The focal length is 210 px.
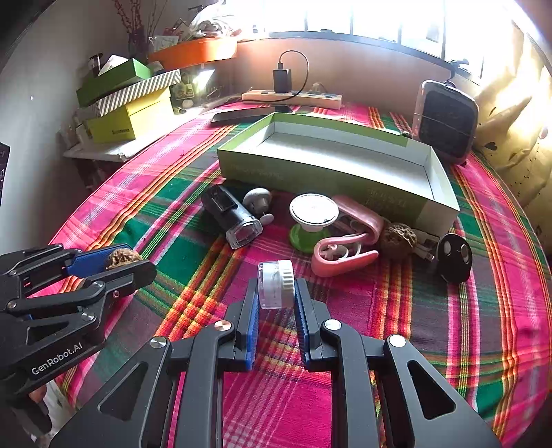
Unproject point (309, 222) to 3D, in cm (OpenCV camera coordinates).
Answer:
(2.2, -0.6, 13.5)

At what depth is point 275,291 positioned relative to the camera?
10.3 centimetres

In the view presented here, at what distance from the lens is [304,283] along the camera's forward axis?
0.110m

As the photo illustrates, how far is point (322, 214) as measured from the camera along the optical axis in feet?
0.458

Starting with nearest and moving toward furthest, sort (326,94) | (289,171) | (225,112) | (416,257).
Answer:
(416,257) → (289,171) → (225,112) → (326,94)

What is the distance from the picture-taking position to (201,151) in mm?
286

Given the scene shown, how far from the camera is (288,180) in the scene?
0.191 m

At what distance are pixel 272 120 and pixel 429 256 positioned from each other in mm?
272

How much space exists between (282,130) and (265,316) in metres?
0.274

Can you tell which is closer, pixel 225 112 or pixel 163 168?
pixel 163 168

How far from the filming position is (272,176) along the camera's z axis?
196 mm

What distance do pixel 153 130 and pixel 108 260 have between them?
0.437m

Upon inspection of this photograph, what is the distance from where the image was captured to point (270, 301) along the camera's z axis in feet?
0.339

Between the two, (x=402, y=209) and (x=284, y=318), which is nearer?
(x=284, y=318)

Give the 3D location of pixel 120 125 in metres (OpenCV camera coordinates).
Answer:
(-0.373, -0.256, 0.365)

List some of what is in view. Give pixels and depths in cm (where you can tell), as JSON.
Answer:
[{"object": "clip", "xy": [345, 253], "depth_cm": 14.1}, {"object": "yellow box", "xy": [138, 117], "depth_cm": 36.6}, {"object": "tablecloth", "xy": [449, 338]}, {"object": "open box", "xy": [331, 179], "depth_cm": 17.1}, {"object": "small jar", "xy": [276, 283], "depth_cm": 10.4}, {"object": "stand", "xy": [312, 214], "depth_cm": 14.0}]

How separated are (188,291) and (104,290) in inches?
2.49

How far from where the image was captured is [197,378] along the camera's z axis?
0.160ft
